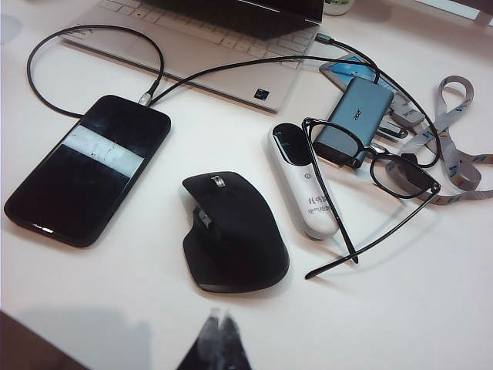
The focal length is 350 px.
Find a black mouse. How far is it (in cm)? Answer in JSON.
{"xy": [233, 244], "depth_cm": 26.2}
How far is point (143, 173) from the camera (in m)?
0.34
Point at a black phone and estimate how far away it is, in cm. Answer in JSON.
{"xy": [67, 200], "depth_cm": 30.2}
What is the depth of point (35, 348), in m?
0.24
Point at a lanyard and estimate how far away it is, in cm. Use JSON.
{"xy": [464, 175], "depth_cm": 36.2}
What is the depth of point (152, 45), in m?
0.45
